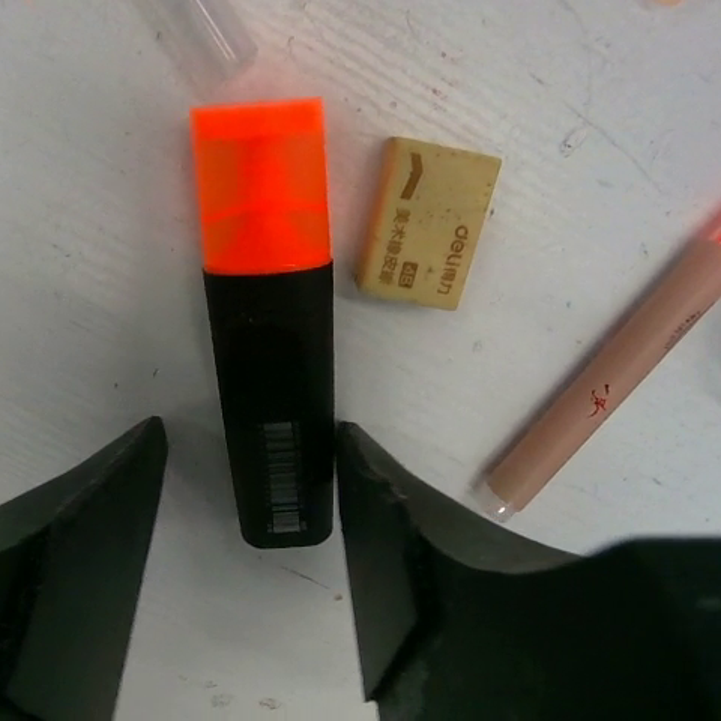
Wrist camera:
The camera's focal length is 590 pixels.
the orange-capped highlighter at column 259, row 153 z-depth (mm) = 110
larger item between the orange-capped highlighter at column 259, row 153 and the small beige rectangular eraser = orange-capped highlighter
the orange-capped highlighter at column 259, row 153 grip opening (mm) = 26
